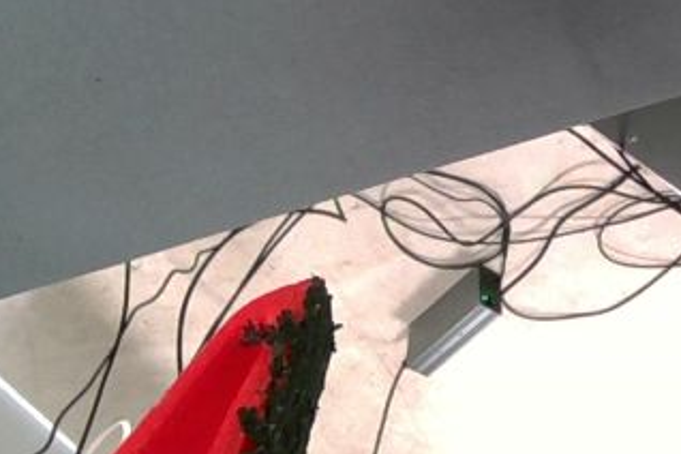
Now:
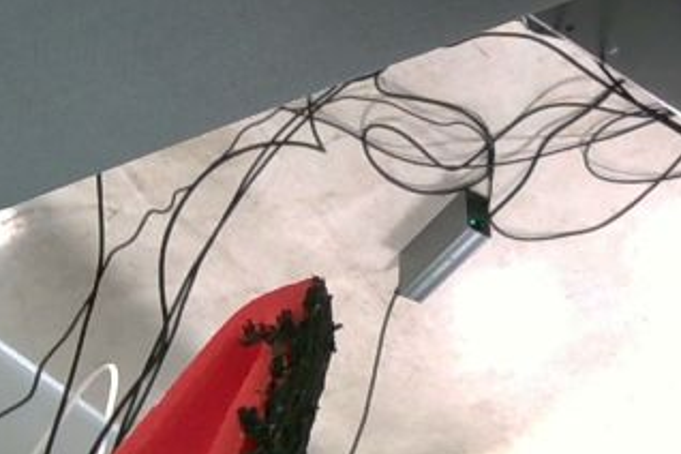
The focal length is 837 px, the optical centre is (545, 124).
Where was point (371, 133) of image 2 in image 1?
[390, 205]
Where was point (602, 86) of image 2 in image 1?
[619, 171]
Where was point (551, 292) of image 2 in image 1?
[557, 373]
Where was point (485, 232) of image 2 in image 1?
[495, 309]
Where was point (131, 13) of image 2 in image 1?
[237, 109]
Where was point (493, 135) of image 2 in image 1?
[510, 213]
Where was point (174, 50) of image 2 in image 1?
[268, 142]
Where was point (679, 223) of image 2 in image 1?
out of view
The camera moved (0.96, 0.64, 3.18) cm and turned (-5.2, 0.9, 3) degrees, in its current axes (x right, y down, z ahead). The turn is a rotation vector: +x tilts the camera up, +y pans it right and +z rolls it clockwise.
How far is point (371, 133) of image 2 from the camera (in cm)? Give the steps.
In image 1: (390, 205)
Lens distortion: small
With the camera's turn undone = (390, 205) rotated by (5.2, -0.9, -3) degrees = (380, 137)
Shift in x = 380 - 371 = 9 px, too small to triangulate
Estimated depth ≈ 134.7 cm
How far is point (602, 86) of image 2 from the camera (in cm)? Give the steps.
In image 1: (619, 171)
Lens distortion: small
With the camera's turn undone = (619, 171) rotated by (5.2, -0.9, -3) degrees = (606, 91)
Shift in y = 91 - 86 = 5 px, too small to triangulate
Estimated depth ≈ 134.4 cm
